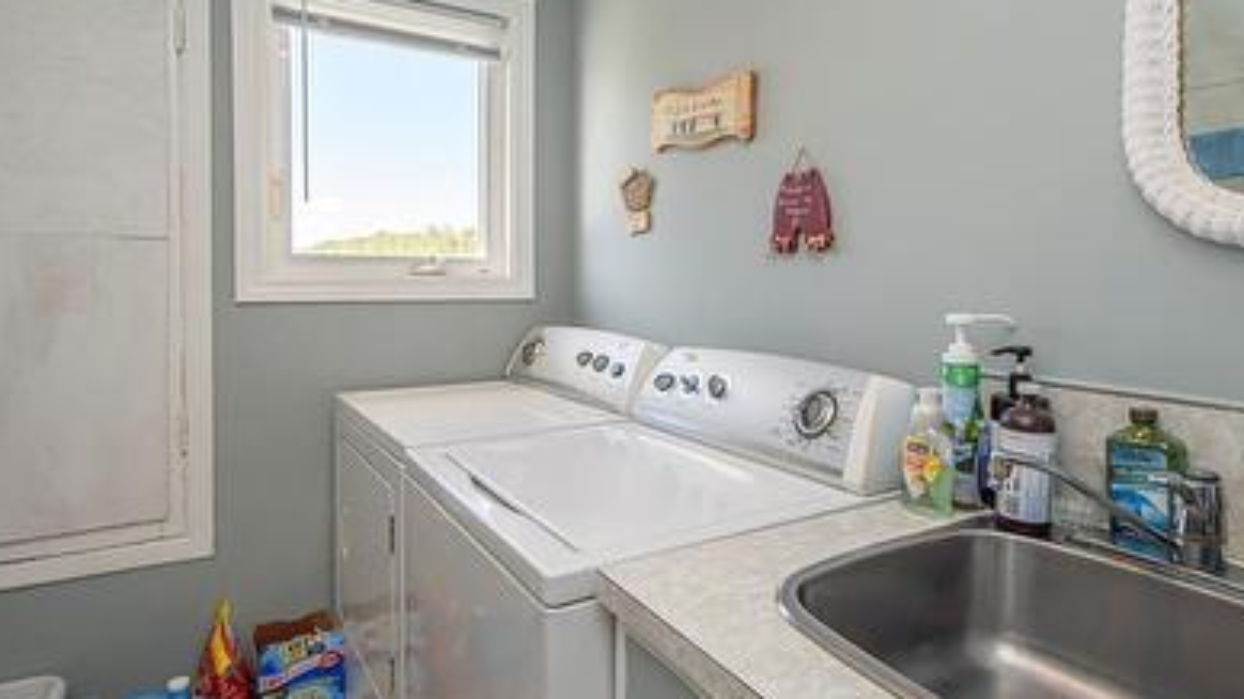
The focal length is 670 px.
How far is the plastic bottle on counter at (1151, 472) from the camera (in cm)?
89.9
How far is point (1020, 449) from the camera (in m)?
0.965
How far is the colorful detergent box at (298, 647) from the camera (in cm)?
182.9
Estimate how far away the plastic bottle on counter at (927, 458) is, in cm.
103.2
